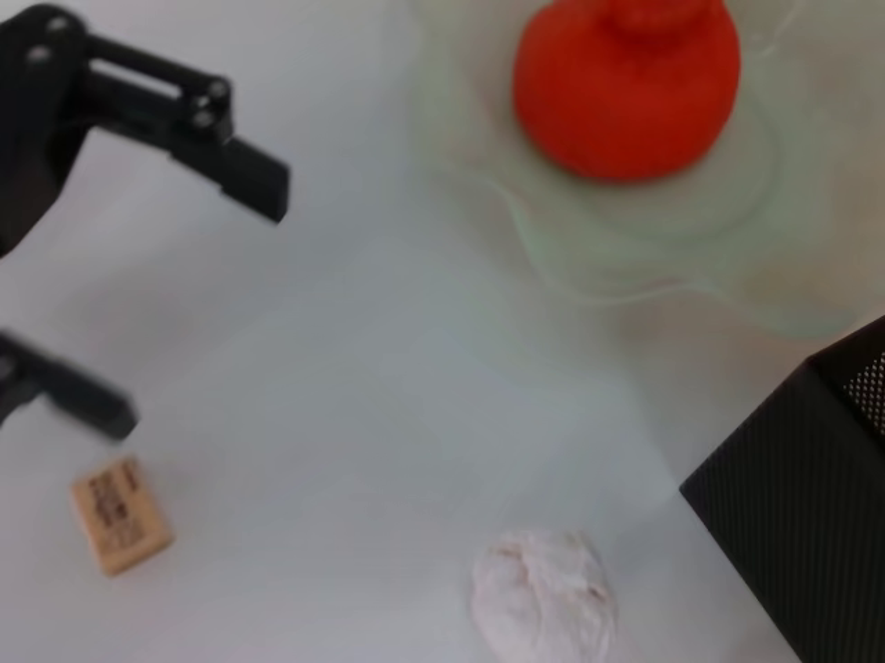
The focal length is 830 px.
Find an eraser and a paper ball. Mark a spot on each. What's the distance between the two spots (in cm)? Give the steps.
Eraser: pixel (119, 515), depth ≈ 27.0 cm
Paper ball: pixel (542, 598), depth ≈ 27.3 cm
Difference in the image plane ≈ 13.8 cm
Depth difference = 27.3 - 27.0 = 0.3 cm
Total distance = √(difference in the image plane² + depth difference²) = √(13.8² + 0.3²) = 13.8 cm
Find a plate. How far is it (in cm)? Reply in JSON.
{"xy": [719, 276], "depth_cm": 32.4}
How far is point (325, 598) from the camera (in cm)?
27.2
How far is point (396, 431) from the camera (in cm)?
29.7
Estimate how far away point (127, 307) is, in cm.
31.8
